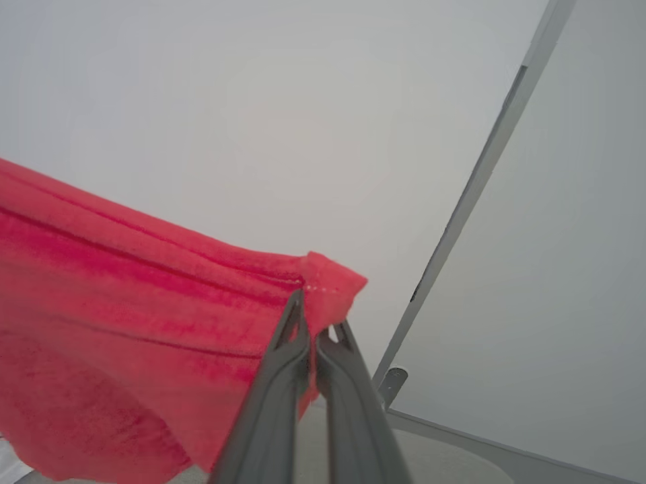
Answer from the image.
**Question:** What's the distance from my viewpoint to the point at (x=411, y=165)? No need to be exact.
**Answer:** 41 centimetres.

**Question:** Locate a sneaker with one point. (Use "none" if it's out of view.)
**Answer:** none

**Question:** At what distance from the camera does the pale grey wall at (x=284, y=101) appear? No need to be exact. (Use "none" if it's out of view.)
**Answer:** 38 centimetres.

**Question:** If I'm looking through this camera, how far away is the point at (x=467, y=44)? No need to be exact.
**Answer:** 34 centimetres.

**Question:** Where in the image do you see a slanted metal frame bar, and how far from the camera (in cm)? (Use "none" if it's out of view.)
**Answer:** (x=472, y=187), 43 centimetres

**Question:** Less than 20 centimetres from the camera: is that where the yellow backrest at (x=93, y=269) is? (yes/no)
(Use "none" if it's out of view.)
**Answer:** none

